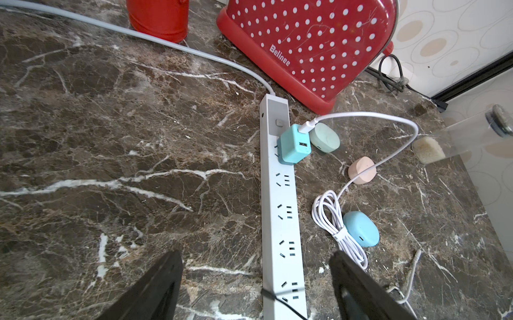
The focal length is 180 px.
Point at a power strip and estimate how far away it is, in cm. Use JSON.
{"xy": [282, 257], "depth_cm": 21.8}
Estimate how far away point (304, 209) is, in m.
0.291
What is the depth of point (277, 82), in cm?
34.8
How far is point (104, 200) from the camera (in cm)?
19.9
